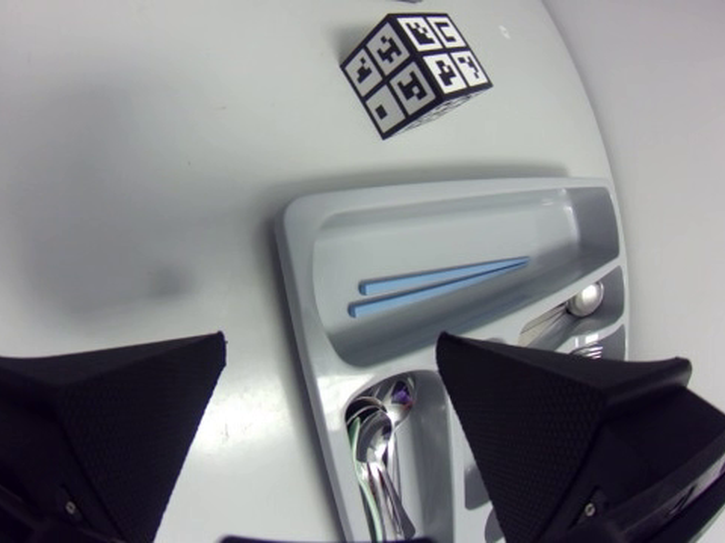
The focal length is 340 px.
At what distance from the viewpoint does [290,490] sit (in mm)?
167

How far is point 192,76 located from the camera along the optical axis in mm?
151

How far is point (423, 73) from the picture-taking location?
15.9 centimetres

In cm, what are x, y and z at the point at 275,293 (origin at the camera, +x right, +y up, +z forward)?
(-4.4, -1.1, 17.1)

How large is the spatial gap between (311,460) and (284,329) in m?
0.080

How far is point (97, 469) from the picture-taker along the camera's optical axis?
0.040 meters

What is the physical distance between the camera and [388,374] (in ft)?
0.526

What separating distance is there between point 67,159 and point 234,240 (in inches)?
4.01

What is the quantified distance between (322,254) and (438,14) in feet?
0.562

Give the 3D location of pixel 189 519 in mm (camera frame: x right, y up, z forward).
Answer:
(-91, -140, 135)

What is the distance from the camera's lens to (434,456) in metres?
0.187

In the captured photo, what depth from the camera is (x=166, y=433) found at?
66 millimetres

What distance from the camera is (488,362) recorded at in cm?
7.5

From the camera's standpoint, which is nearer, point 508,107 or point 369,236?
point 369,236

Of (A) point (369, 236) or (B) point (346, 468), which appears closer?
(B) point (346, 468)

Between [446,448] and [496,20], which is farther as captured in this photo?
[496,20]

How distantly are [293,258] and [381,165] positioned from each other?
0.326 feet
